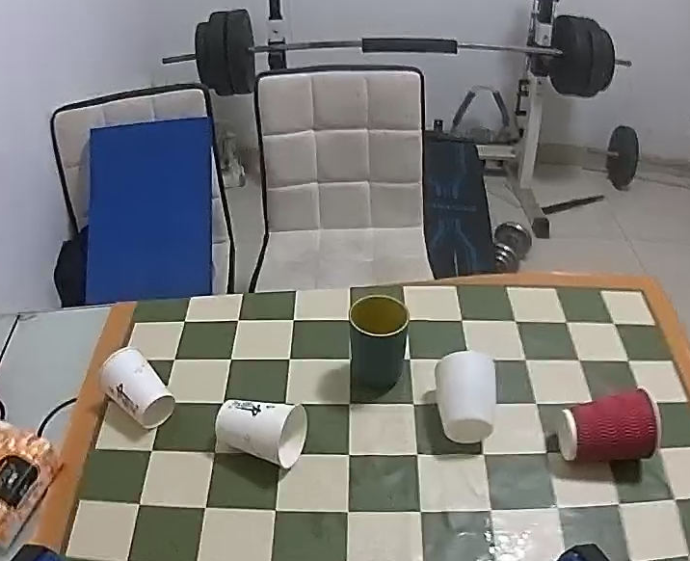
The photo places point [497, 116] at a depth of 8 feet.
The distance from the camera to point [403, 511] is 2 feet.
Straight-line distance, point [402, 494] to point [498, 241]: 5 feet.
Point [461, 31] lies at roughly 8 feet from the camera.
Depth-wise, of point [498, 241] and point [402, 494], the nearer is point [402, 494].
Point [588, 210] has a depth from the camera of 8 feet.
